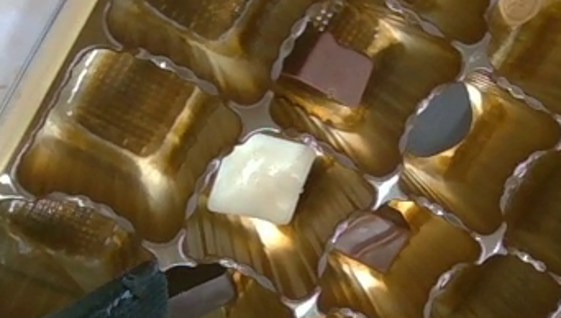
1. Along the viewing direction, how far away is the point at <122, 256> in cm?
23.2 cm.
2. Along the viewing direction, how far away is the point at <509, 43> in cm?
22.9 cm.
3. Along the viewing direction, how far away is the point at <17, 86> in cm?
22.0 cm.
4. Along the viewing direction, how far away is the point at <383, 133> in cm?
20.0 cm.
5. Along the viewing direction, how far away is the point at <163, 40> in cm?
19.5 cm.
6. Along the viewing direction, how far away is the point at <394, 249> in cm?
23.7 cm.
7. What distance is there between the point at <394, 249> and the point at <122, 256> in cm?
Best guess: 8.8 cm.
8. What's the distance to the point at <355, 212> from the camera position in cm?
About 20.0 cm.
